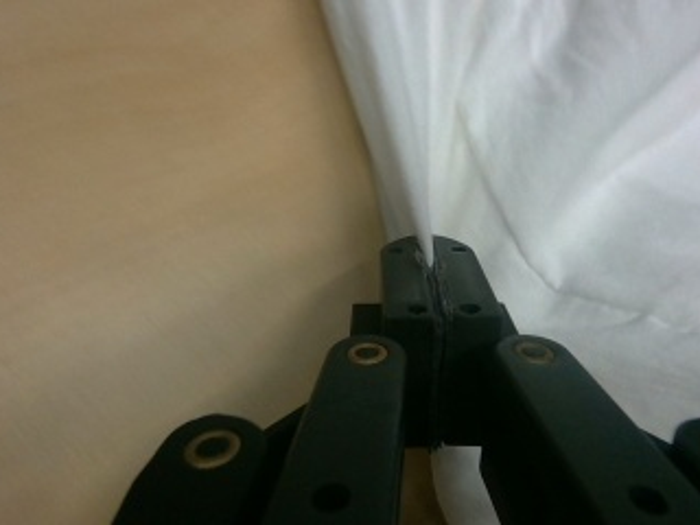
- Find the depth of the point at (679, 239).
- 15.2 cm
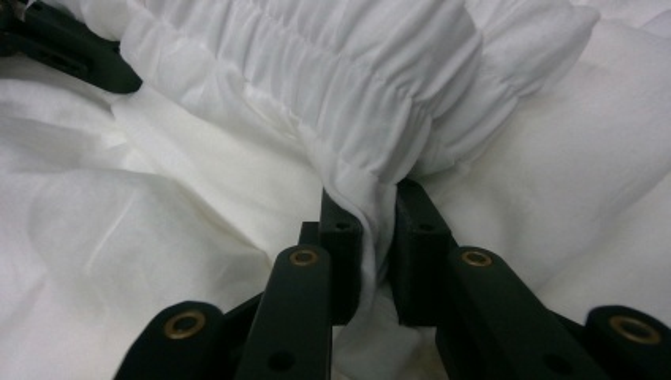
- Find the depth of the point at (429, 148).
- 9.7 cm
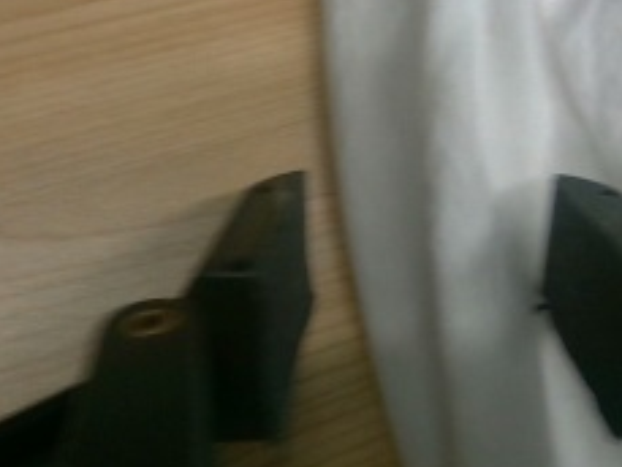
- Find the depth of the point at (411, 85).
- 12.9 cm
